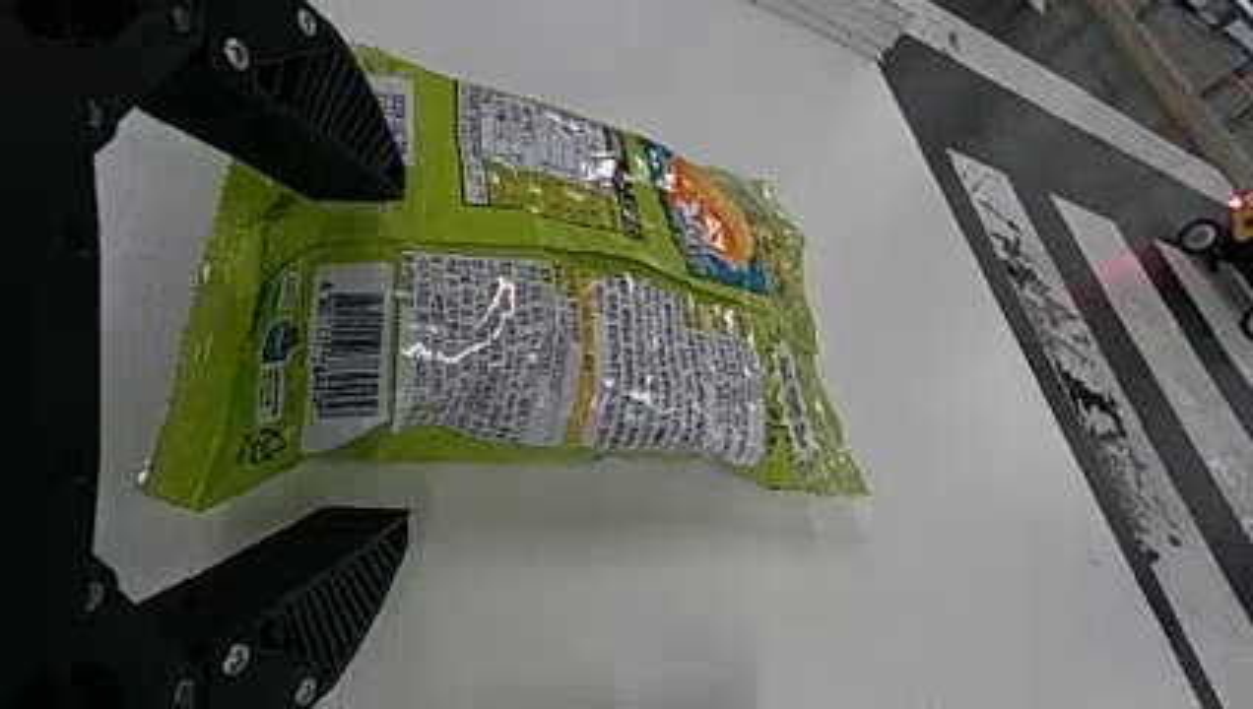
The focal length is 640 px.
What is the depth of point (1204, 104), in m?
5.499
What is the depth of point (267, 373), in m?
0.167
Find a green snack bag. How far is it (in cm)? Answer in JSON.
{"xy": [545, 314], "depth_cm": 18.8}
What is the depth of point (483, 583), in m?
0.195
